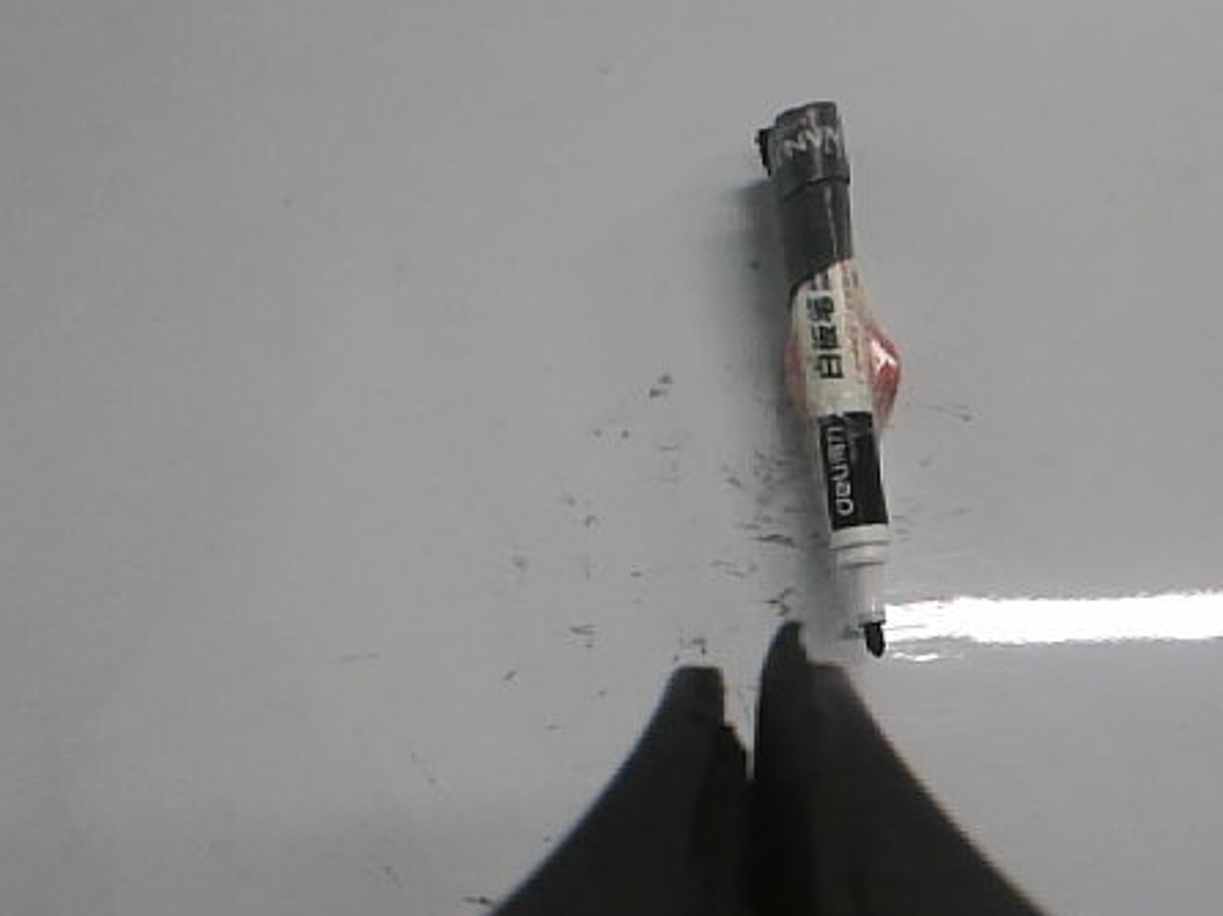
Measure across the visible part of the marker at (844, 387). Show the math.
Actual span ≈ 13.6 cm
Opposite edges: (810, 106), (878, 653)
Span in pixels = √((878 - 810)² + (653 - 106)²) = 551 px
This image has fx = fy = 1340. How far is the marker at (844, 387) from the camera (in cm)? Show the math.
Distance from the camera = focal length × actual span / span in pixels = 1340 × 13.6 / 551 = 33.1 cm
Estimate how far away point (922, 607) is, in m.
0.34
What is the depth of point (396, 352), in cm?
35.4
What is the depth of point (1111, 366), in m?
0.35
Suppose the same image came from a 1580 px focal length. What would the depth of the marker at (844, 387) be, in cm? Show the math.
Distance from the camera = focal length × actual span / span in pixels = 1580 × 13.6 / 551 = 39.0 cm
